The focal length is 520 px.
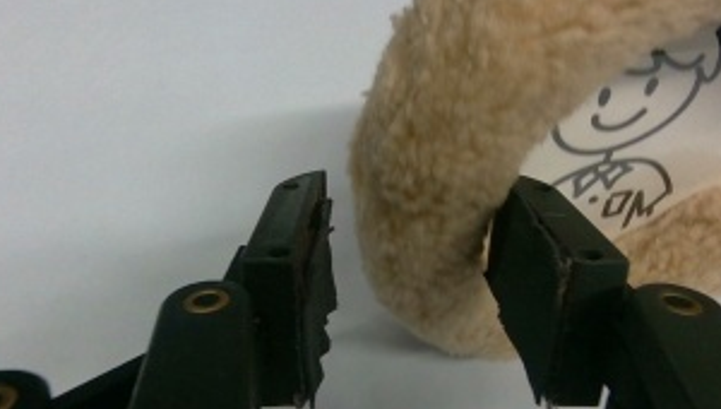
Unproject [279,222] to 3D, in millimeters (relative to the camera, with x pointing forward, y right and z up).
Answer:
(86, -13, -3)

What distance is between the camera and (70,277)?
16.3 centimetres

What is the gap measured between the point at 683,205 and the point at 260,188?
5.02 inches

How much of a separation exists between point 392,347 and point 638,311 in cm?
9.8

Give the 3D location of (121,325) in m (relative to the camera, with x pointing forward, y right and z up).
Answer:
(0.156, -0.071, -0.036)

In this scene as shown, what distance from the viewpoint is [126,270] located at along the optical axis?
16.5 cm

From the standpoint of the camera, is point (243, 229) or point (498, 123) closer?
point (498, 123)

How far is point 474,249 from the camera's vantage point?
0.10 m

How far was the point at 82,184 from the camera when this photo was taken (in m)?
0.18

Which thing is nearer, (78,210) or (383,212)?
(383,212)

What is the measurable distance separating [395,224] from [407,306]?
2.4cm

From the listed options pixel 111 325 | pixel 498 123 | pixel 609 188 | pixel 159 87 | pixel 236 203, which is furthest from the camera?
pixel 159 87

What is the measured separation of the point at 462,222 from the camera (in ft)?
0.31

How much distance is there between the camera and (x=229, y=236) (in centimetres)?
17.3

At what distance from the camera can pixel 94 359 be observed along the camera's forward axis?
0.15m

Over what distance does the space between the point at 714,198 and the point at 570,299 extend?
76 mm

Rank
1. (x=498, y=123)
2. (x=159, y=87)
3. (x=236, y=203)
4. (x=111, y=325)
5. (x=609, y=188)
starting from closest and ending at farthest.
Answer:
(x=498, y=123) < (x=609, y=188) < (x=111, y=325) < (x=236, y=203) < (x=159, y=87)

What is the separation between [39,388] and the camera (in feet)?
0.20

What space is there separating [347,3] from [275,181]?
99mm

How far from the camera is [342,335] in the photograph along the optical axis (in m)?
0.16

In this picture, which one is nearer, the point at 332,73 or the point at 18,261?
the point at 18,261

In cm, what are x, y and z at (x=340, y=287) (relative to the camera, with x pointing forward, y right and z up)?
(16.7, -0.7, -2.6)
